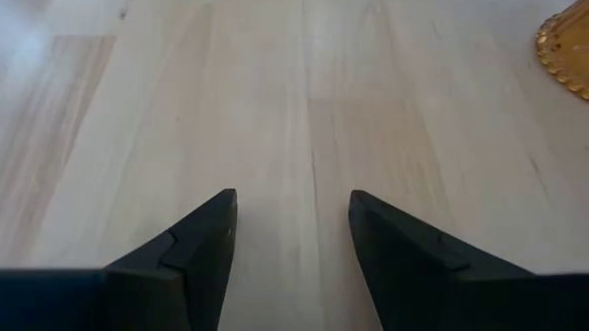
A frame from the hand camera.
Operator: tcp to the amber holder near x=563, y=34 along the approach axis, how far
(in centimetres)
Robot: 5.8
Operator: To grab the amber holder, do I steer left or right?
Robot: right
Operator: Which direction, up or down in its own view, must the hand go to point right at the amber holder?
Robot: up
